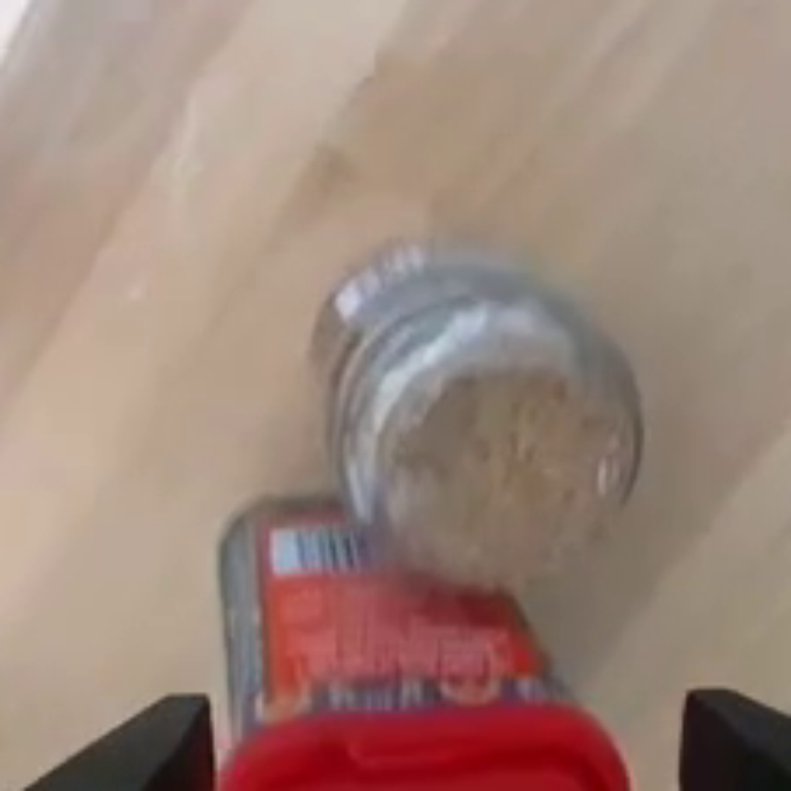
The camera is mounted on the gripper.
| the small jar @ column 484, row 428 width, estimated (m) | 0.04 |
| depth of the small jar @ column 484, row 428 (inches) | 5 |
